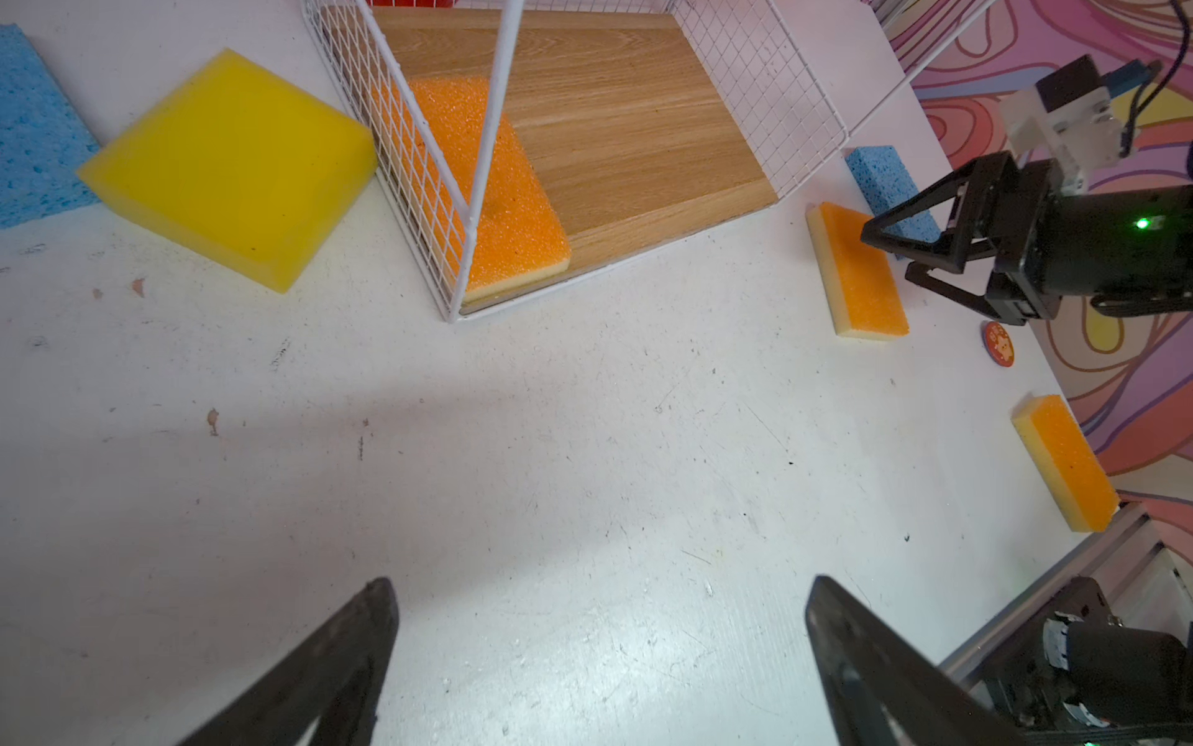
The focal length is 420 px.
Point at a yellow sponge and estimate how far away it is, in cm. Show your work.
Location: (242, 166)
Edge pixels: (183, 245), (278, 78)
Span in pixels = √((278 − 183)² + (245 − 78)²) = 192 px
Real span ≈ 8.7 cm
Depth = focal length × real span / span in pixels = 420 × 8.7 / 192 = 19.0 cm
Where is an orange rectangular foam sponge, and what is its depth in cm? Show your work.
Location: (855, 270)
Edge pixels: (840, 206), (874, 339)
Span in pixels = √((874 − 840)² + (339 − 206)²) = 137 px
Real span ≈ 12.0 cm
Depth = focal length × real span / span in pixels = 420 × 12.0 / 137 = 36.8 cm
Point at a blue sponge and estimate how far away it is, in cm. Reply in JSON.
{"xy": [876, 166], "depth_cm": 44.7}
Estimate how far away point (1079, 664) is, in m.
0.310
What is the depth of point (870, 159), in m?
0.446
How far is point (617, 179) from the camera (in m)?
0.290
